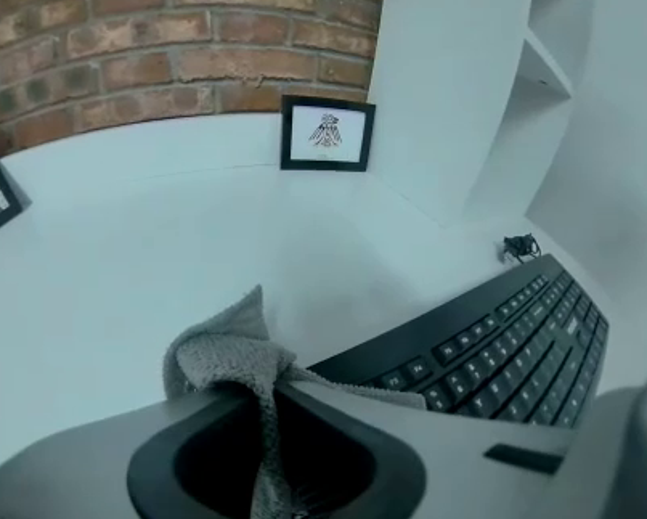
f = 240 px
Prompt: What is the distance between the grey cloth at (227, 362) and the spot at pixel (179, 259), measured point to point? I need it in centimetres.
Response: 14.3cm.

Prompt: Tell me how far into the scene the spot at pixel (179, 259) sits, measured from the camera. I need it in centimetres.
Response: 19.0cm.

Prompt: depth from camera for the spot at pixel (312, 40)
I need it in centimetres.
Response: 34.6cm.

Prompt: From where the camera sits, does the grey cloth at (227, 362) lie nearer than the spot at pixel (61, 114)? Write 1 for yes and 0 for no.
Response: 1

